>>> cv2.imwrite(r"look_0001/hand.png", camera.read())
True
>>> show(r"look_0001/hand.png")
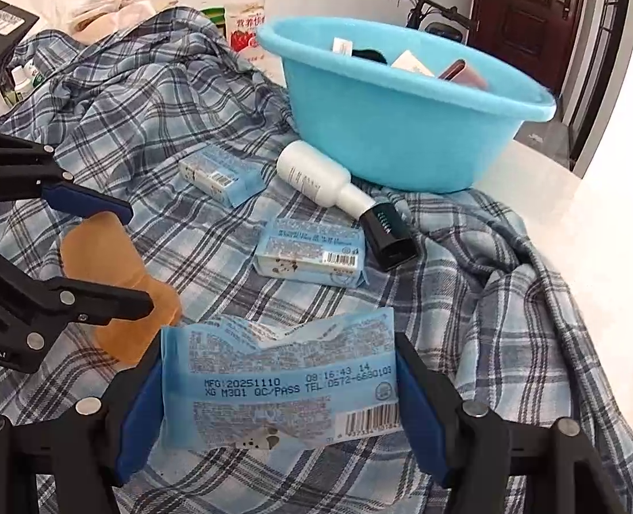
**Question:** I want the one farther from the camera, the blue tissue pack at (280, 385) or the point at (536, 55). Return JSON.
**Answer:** {"answer": "point at (536, 55)"}

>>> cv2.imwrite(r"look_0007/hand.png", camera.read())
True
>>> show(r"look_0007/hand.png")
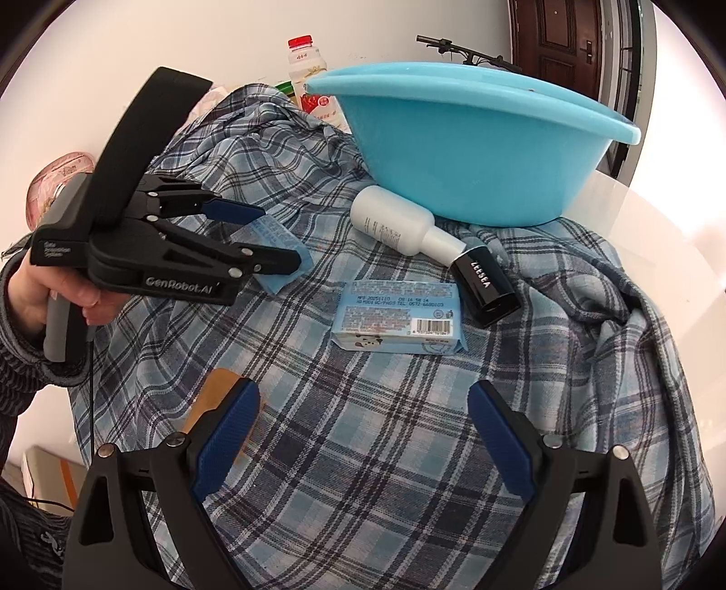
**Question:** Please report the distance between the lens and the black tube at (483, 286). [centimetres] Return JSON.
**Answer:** {"answer_cm": 15.0}

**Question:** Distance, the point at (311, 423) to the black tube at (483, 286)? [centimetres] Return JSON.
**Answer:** {"answer_cm": 12.8}

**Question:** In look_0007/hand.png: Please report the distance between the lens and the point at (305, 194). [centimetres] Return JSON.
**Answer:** {"answer_cm": 29.3}

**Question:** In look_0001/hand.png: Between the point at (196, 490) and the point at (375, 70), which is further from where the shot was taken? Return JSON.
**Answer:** {"answer": "point at (375, 70)"}

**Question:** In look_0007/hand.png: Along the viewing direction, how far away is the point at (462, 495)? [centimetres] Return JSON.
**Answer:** {"answer_cm": 11.4}

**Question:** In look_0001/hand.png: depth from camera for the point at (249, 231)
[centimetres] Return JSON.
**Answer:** {"answer_cm": 28.2}

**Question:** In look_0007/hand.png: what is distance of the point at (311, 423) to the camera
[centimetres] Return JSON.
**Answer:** {"answer_cm": 15.2}

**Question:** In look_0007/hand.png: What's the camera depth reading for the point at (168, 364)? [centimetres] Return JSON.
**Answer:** {"answer_cm": 19.2}

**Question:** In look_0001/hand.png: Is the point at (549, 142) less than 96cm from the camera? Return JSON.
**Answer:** {"answer": false}

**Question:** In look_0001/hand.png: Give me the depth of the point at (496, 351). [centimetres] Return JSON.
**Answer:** {"answer_cm": 19.1}

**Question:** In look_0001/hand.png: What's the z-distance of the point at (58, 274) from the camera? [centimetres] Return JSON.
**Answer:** {"answer_cm": 22.0}

